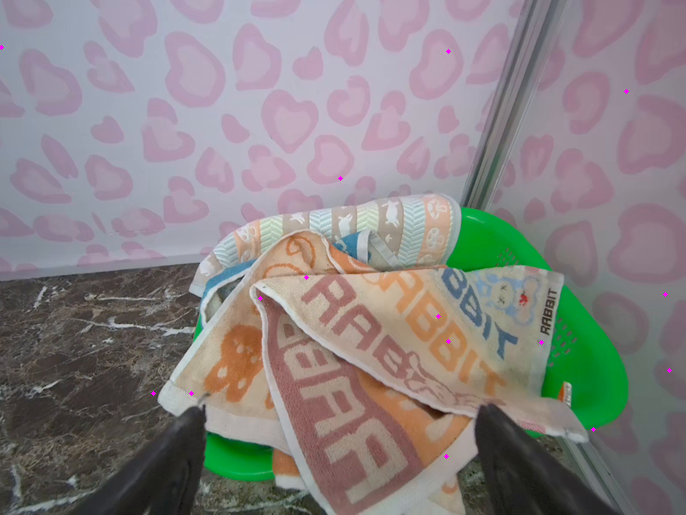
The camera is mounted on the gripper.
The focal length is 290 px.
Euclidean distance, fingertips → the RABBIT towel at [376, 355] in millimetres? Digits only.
172
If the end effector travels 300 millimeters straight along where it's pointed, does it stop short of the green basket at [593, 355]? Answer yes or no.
no
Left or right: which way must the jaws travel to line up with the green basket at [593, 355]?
right
